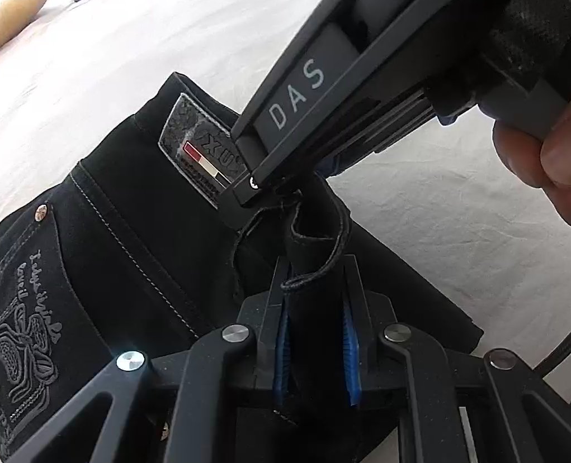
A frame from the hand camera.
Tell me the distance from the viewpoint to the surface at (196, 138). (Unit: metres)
Close to 0.159 m.
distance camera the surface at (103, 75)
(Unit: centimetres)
About 35.3 cm from the camera.
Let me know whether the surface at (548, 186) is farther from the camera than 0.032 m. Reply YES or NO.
YES
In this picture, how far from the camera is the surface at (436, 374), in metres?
About 0.065 m from the camera.
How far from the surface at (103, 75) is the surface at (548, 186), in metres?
Straight line: 0.449 m.
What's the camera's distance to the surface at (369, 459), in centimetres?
13.2 cm.
